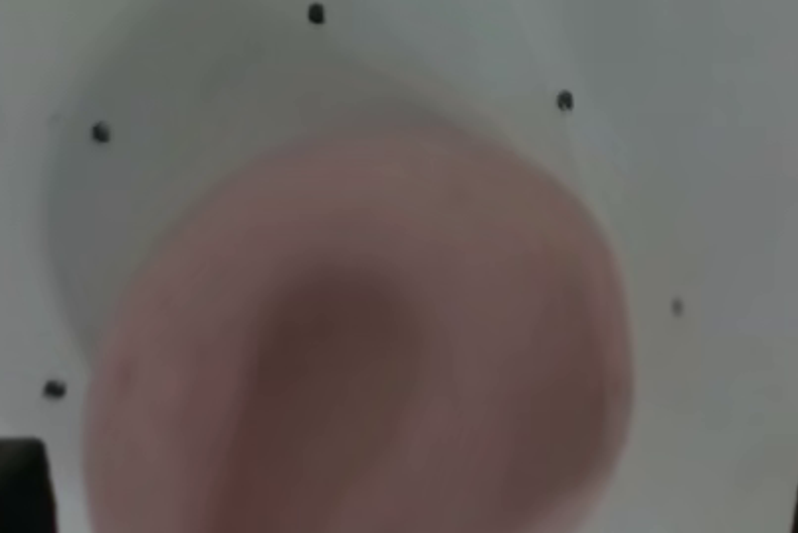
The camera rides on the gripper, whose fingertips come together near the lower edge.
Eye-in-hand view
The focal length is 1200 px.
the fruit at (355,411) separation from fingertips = 4 centimetres
